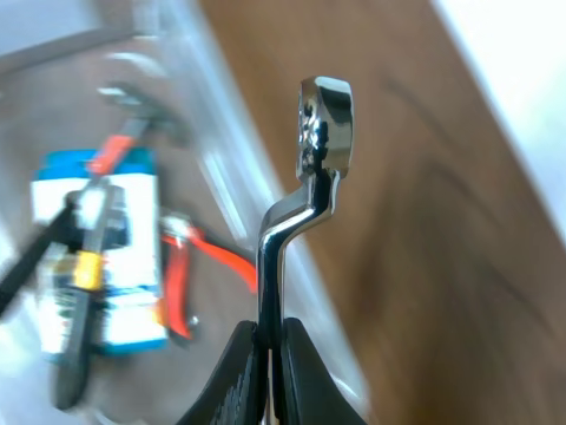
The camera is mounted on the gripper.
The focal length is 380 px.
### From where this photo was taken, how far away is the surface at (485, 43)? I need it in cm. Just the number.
38.1

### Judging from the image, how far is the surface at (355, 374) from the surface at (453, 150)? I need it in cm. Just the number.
23.1

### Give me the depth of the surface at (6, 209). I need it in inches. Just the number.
10.6

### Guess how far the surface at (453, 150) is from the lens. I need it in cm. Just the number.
38.2

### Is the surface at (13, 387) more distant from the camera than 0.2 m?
yes

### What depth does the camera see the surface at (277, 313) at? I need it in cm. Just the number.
8.5

